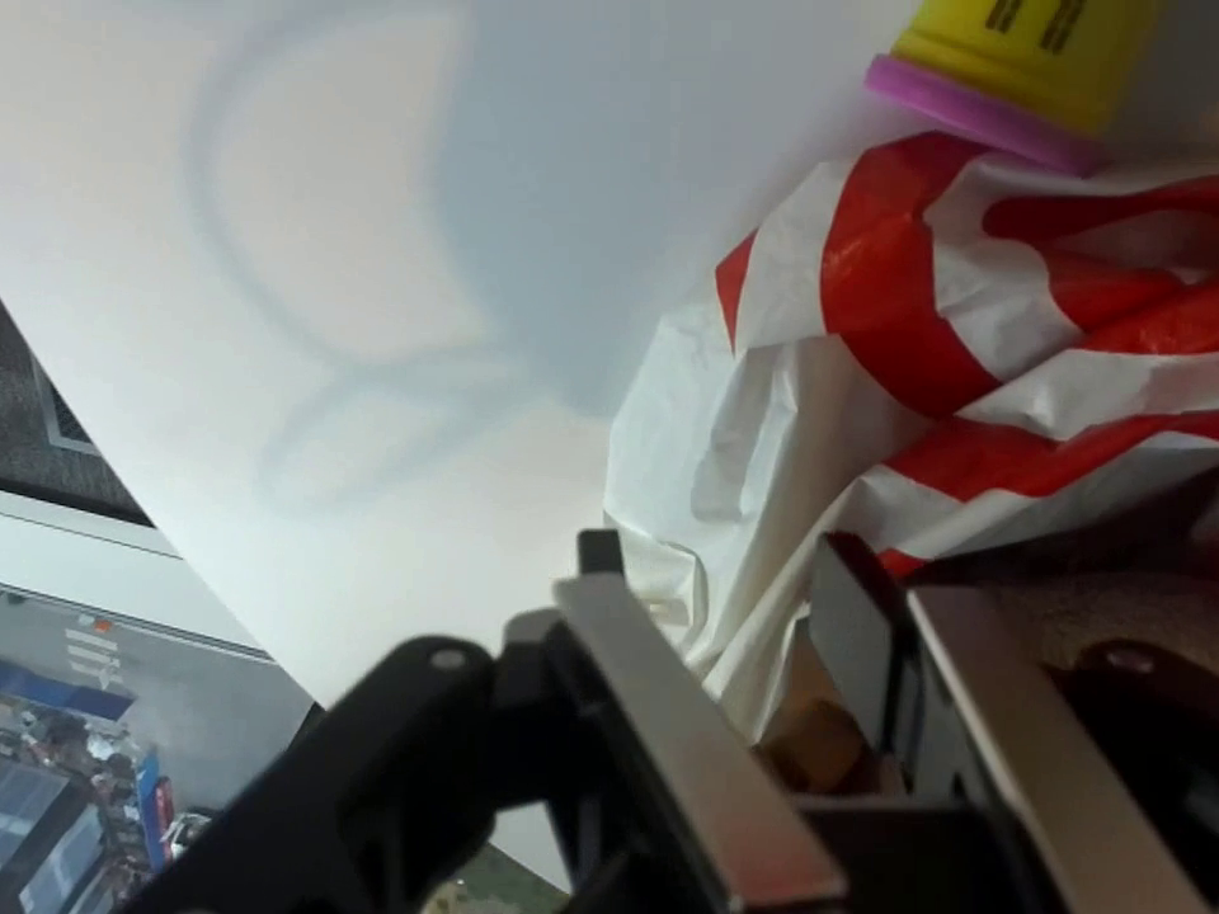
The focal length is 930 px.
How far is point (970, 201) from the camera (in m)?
0.204
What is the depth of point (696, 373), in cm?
23.9
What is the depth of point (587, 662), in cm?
11.7
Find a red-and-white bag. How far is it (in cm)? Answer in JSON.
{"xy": [997, 340], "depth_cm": 20.9}
